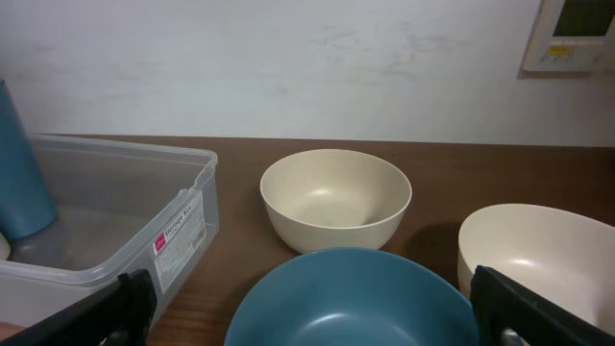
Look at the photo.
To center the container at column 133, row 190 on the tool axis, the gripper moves 0.211 metres to the left and 0.107 metres down.
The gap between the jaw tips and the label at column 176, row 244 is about 0.207 metres.
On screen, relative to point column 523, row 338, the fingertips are higher.
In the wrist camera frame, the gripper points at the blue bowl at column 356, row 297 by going down.
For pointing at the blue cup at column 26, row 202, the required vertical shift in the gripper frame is down.
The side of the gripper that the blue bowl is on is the right.
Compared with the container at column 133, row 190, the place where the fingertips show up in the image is lower.
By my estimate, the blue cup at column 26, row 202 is 0.356 metres from the camera.
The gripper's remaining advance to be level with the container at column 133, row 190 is 0.262 metres.
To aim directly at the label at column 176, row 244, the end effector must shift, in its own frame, down.
